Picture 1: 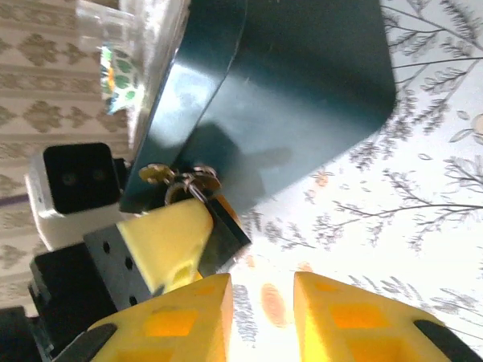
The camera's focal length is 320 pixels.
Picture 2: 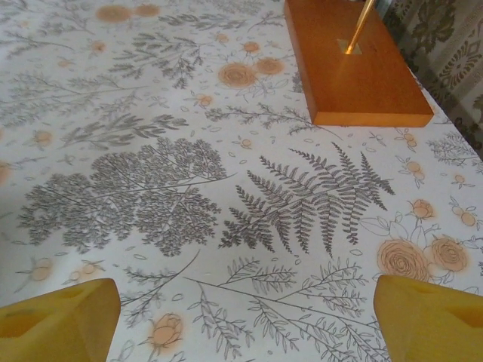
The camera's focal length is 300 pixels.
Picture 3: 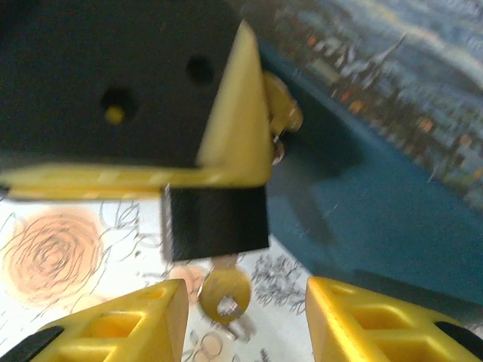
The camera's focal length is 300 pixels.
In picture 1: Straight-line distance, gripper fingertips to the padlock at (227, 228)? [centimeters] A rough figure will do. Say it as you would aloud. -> four centimetres
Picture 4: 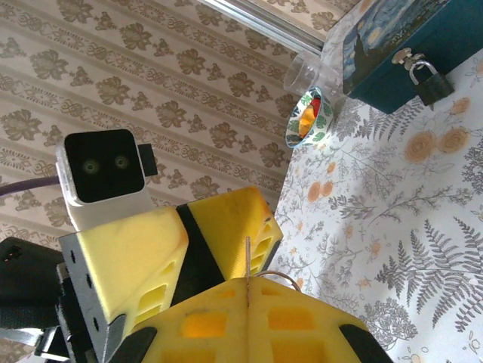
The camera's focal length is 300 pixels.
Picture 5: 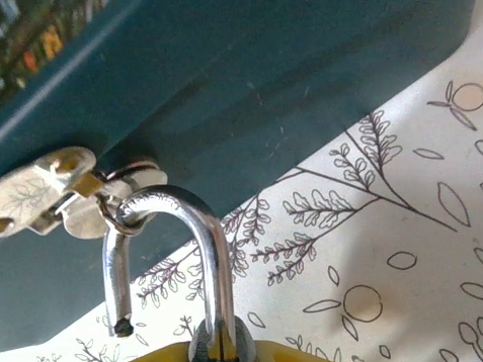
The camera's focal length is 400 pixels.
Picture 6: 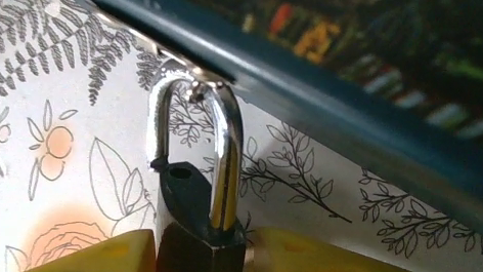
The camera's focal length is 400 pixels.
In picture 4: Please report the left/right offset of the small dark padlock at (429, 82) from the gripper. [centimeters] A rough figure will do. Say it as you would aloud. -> twenty-one centimetres to the right
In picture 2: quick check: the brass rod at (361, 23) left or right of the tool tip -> right
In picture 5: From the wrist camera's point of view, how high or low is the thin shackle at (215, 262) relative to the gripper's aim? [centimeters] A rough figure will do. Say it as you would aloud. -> three centimetres up
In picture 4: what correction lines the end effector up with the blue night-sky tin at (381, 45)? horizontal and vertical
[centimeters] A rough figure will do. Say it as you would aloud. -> seventeen centimetres to the right, six centimetres up
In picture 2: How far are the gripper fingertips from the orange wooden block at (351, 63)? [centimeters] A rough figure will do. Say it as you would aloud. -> thirty centimetres
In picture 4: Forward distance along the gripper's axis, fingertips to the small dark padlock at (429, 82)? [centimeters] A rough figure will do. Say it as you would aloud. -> twenty-eight centimetres
